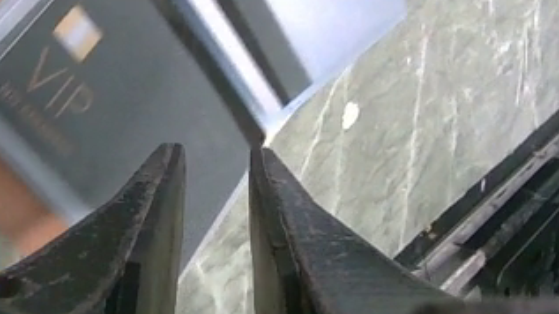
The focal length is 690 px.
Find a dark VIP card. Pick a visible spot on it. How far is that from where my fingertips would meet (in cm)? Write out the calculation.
Where the fingertips would meet: pixel (227, 164), depth ≈ 14.9 cm
Dark VIP card: pixel (101, 80), depth ≈ 17.2 cm
Ahead = object depth - fingertip depth = 17.2 - 14.9 = 2.3 cm
Right of the fingertips ≈ -3.1 cm
Down from the fingertips ≈ -1.8 cm
Distance = sqrt(ahead^2 + right^2 + down^2) = sqrt(2.3^2 + (-3.1)^2 + (-1.8)^2) = 4.3 cm
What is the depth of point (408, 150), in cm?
29.6
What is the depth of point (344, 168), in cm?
26.5
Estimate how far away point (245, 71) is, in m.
0.198
